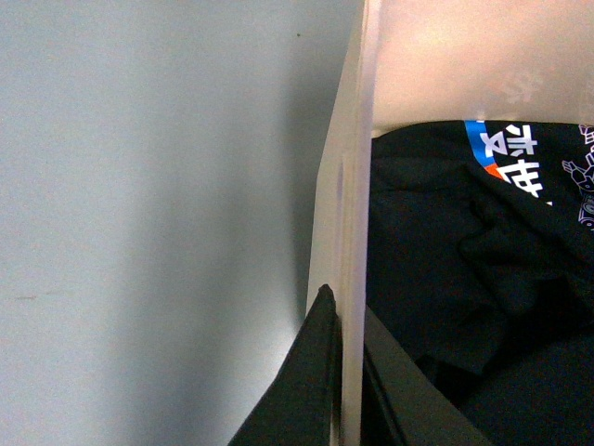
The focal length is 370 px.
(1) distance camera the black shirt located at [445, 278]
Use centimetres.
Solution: 25.1 centimetres
